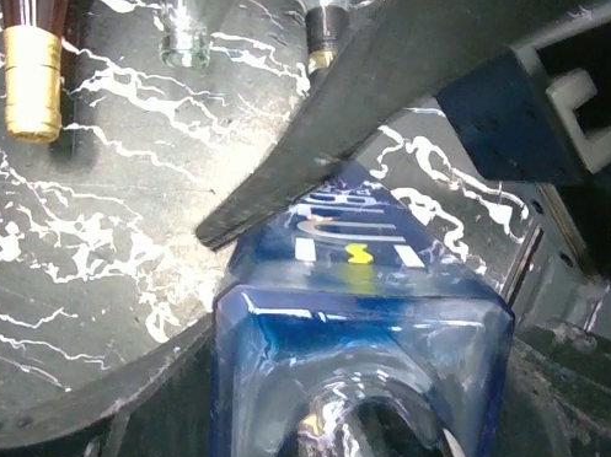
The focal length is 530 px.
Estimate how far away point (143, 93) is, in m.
0.36
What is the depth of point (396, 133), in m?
0.39
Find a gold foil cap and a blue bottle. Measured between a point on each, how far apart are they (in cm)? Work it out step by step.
Gold foil cap: pixel (32, 44), depth: about 30.8 cm
Blue bottle: pixel (365, 327), depth: about 10.0 cm
Difference across the image: about 23.7 cm
Depth difference = 30.8 - 10.0 = 20.8 cm
Straight-line distance = sqrt(difference across the image^2 + depth difference^2) = sqrt(23.7^2 + 20.8^2) = 31.5 cm
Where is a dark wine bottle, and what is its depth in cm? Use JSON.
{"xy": [28, 119], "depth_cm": 30.7}
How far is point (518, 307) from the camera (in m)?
0.40
